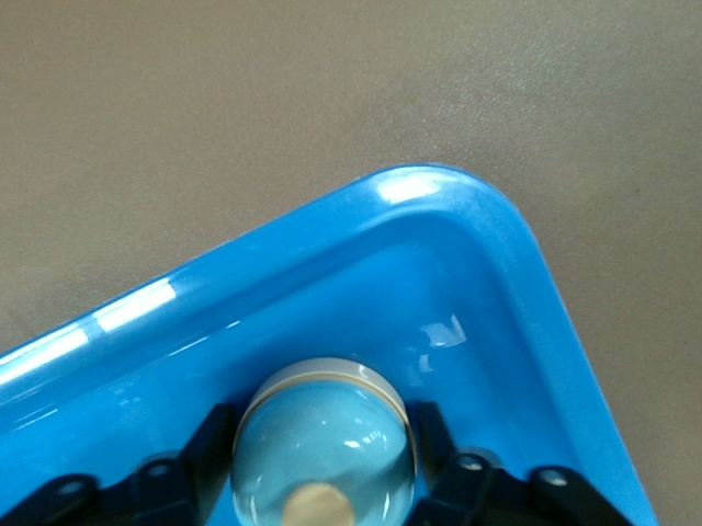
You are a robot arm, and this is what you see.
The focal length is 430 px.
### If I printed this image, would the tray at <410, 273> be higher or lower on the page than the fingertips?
higher

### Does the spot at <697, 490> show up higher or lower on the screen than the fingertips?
lower

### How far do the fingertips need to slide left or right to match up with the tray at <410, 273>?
right: 3.1 centimeters

